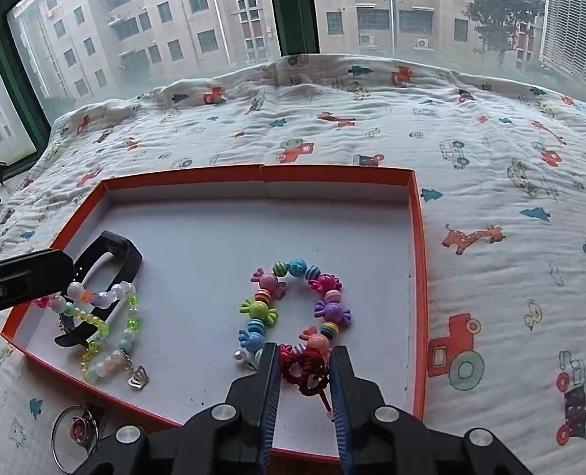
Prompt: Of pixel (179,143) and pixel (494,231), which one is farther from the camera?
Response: pixel (179,143)

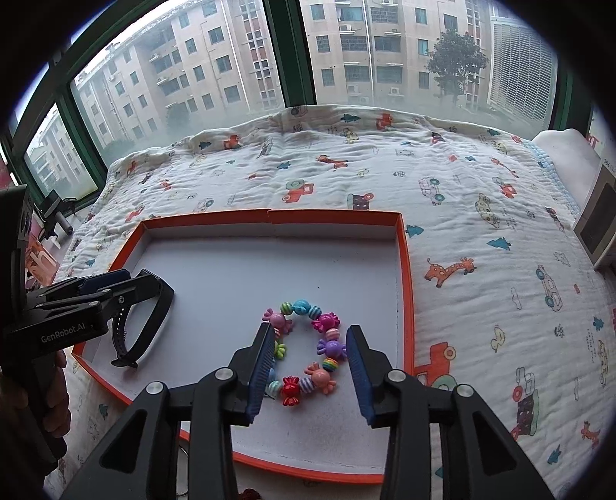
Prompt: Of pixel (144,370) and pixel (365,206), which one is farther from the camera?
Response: pixel (365,206)

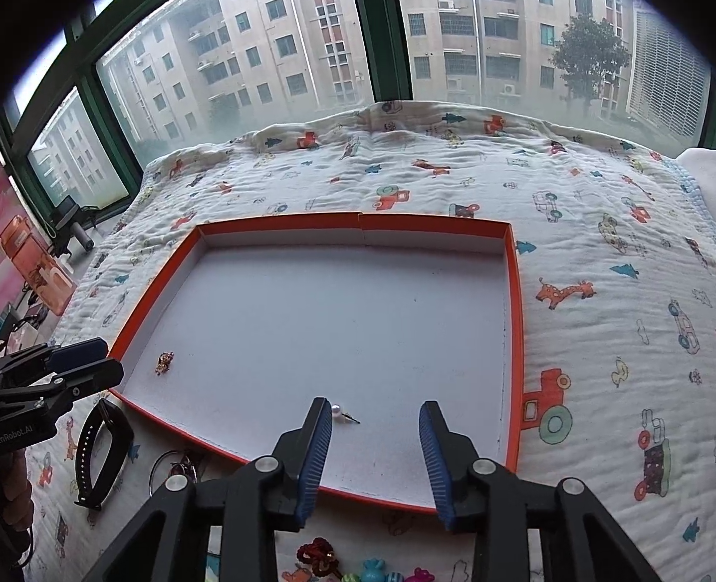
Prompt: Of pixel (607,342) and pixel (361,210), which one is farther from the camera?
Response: pixel (361,210)

